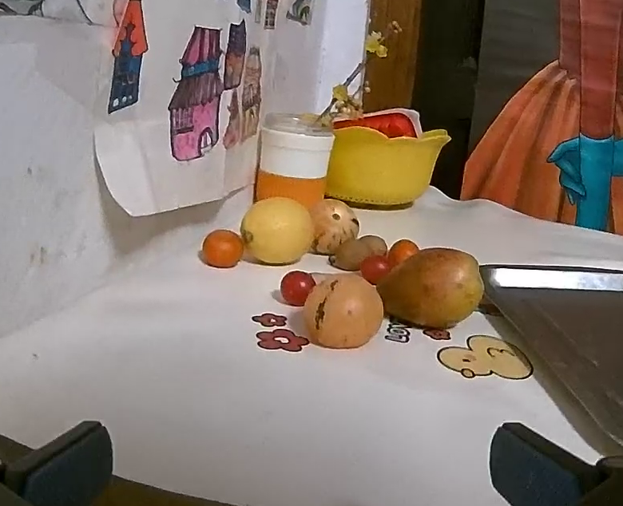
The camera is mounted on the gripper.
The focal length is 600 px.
distance from camera to the yellow lemon at 279,230 (inches)?
18.7 inches or so.
Let me know the depth of the yellow bowl at 384,166. (in inches)
Maybe 28.2 inches.
Let me know whether the orange round fruit at 343,310 is farther from the camera than 26 inches.
no
camera distance: the brownish pear at 432,286 less than the spotted fruit at 335,226?
yes
The orange-and-white jar at 295,166 is how far from the camera (inches)?
About 25.9 inches.
From where this photo was taken, how far away is pixel 236,452 (inches)?
That's 9.2 inches.
Which object lies further away from the lens, pixel 109,77 or pixel 521,100?
I'd go with pixel 521,100.
how far between the yellow lemon at 279,230 and the spotted fruit at 335,226
(in inches)
2.7 inches or so.
